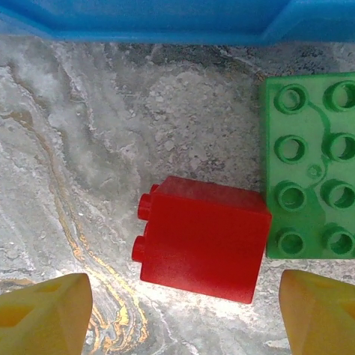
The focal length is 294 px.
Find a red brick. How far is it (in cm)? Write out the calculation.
Pixel: (201, 238)
Edges: (146, 226), (263, 250)
Apparent size = √((263 - 146)² + (250 - 226)²) = 119 px
Actual size ≈ 3.9 cm
Depth = focal length · actual size / apparent size = 294 · 3.9 / 119 = 9.6 cm
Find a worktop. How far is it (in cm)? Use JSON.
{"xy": [40, 145], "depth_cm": 12.8}
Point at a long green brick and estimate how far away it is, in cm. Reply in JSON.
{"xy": [314, 164], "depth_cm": 9.7}
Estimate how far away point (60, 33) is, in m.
0.09
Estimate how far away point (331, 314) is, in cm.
6.4
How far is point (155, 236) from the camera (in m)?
0.10
